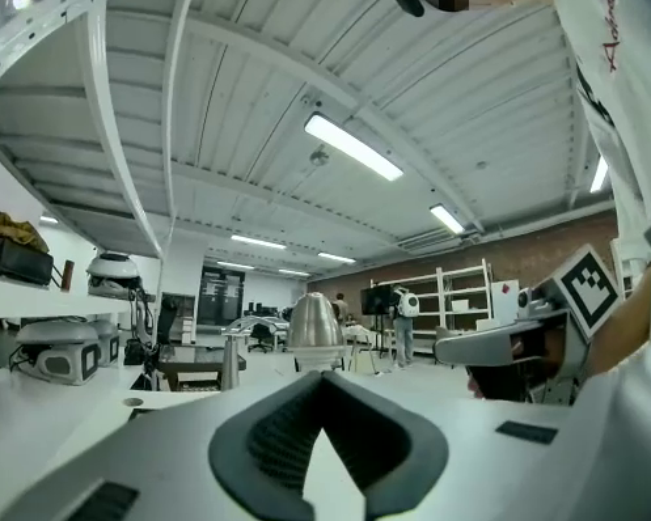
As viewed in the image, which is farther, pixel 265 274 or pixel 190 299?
pixel 265 274

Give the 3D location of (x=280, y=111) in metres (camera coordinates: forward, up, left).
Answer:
(1.656, 1.458, 0.417)

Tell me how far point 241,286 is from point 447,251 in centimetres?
525.2

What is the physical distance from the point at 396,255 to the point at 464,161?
3222mm

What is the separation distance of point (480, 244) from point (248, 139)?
4.75 m

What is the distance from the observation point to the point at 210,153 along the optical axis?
6.848ft

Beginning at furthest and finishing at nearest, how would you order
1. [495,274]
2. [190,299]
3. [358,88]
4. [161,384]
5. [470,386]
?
[190,299] > [495,274] > [161,384] > [358,88] > [470,386]

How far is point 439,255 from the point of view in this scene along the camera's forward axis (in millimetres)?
4505

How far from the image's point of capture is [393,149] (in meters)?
2.12

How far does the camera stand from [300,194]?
3.04m

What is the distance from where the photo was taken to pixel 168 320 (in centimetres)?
222.0

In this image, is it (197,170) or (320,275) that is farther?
(320,275)

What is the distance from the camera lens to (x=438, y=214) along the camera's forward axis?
275.5 centimetres

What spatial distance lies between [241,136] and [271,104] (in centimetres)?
55.9

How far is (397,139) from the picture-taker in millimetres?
1706

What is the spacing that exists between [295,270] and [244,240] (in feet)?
5.65

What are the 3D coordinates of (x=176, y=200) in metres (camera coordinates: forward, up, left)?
(2.980, 1.109, 2.680)

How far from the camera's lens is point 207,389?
1310 millimetres

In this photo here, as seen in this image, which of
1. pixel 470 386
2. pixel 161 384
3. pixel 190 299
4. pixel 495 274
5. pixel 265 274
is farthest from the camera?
pixel 265 274

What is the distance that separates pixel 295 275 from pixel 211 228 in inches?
99.06

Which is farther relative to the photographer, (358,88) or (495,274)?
(495,274)

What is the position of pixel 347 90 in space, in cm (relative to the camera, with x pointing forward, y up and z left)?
(131.7, 136.1, -19.1)

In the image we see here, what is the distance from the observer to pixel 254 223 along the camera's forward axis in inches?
156.48
